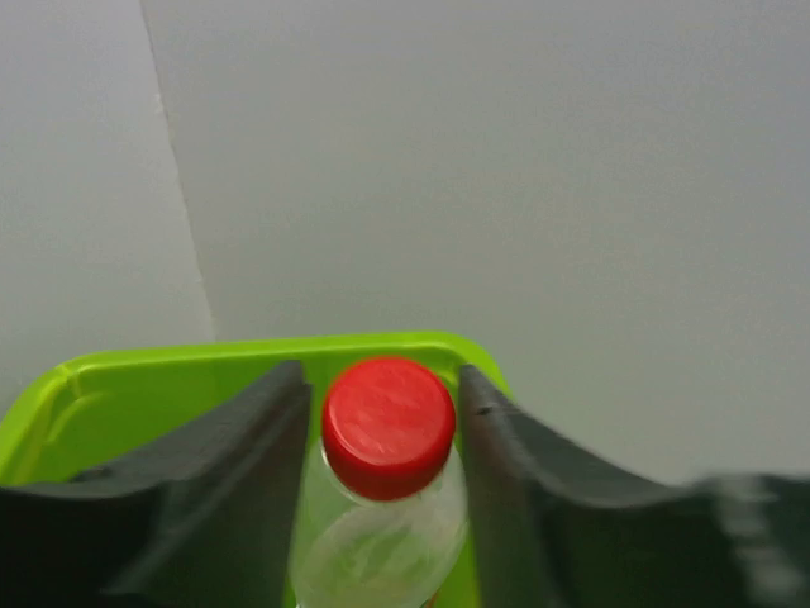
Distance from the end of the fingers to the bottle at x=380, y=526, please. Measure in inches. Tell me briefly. The separation between the fingertips and the bottle at x=380, y=526 measures 1.6in.
